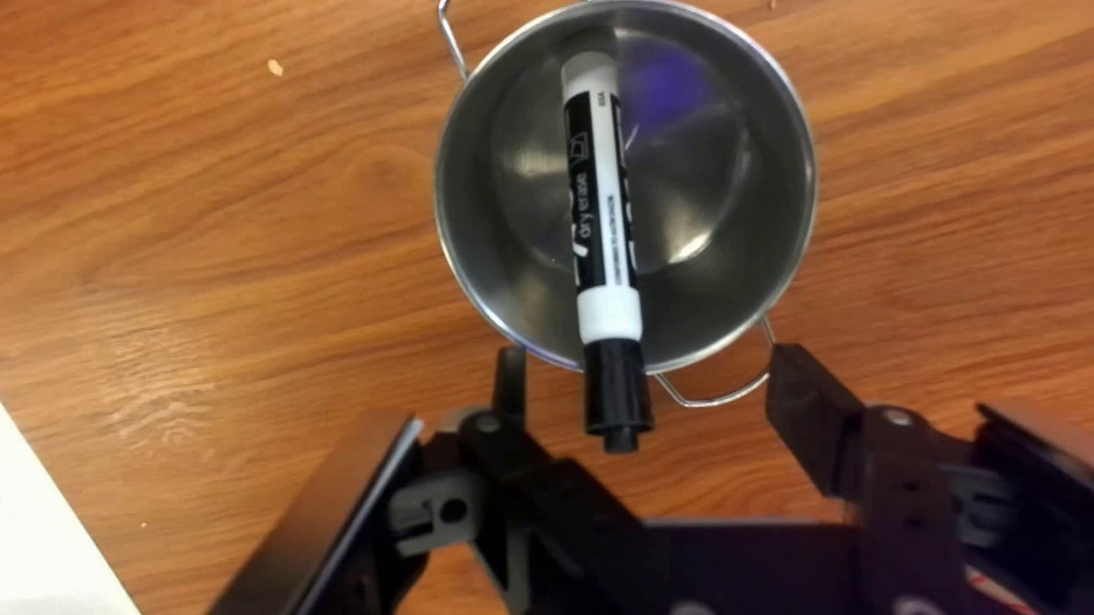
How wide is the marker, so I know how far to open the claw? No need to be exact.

Just about 17 millimeters.

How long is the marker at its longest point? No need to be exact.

I'd guess 122 millimeters.

